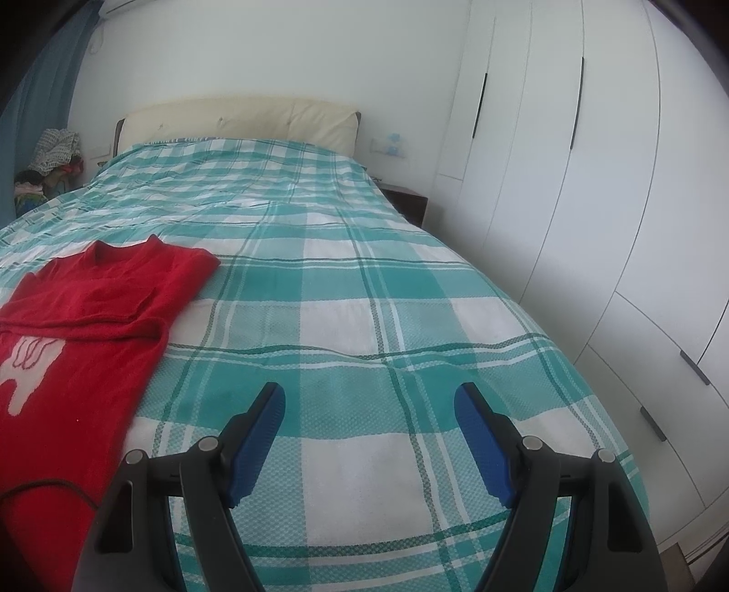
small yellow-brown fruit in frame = NO
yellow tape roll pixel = not in this picture
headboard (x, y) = (x=242, y=121)
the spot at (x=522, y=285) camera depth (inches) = 41.3
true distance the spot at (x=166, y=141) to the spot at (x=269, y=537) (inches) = 70.2
